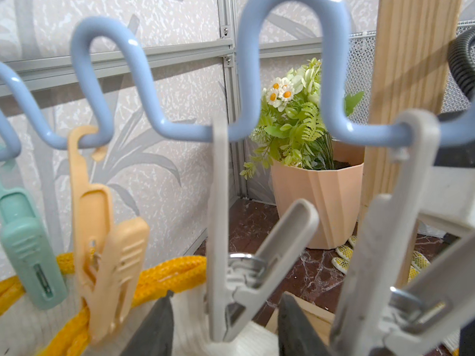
How long is a straight line from the fingertips to the clip at <35, 271>? Answer in millimeters. Roughly is fine. Format: JSON -> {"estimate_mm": 75}
